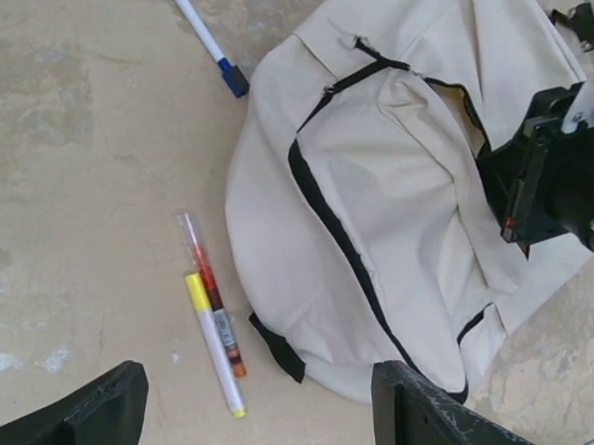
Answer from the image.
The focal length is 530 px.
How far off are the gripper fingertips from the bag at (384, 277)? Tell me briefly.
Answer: 251 mm from the fingertips.
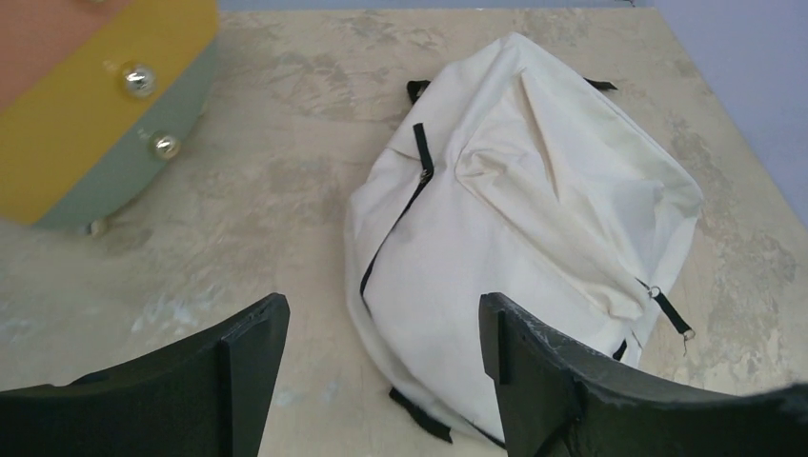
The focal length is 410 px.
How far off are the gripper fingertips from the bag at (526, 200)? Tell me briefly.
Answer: 263 mm from the fingertips.
